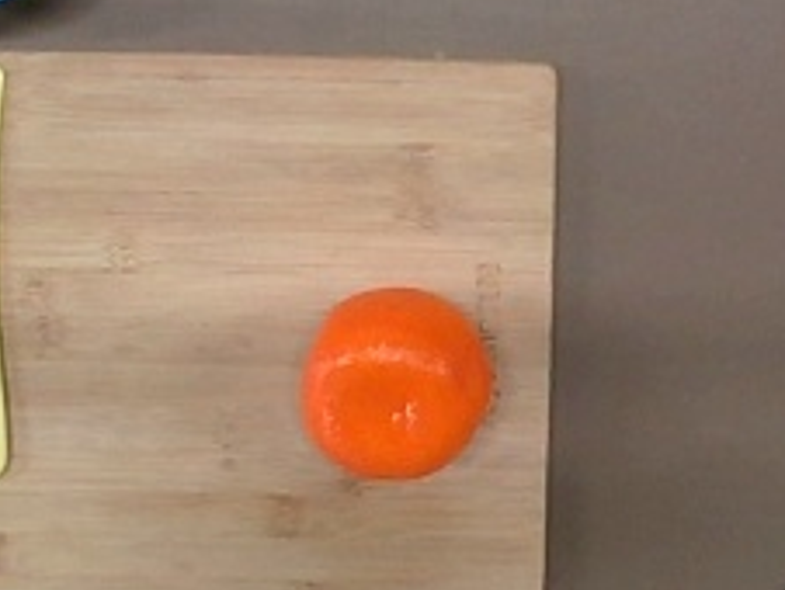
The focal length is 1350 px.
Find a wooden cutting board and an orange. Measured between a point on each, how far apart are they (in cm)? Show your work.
Wooden cutting board: at (196, 203), depth ≈ 56.1 cm
Orange: at (397, 383), depth ≈ 50.3 cm
Offset across the image ≈ 10.8 cm
Depth offset = 56.1 − 50.3 = 5.8 cm
Straight-line distance = √(offset across the image² + depth offset²) = √(10.8² + 5.8²) = 12.3 cm
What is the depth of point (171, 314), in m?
0.563
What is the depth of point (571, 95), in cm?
57.5
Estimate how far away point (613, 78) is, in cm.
57.5
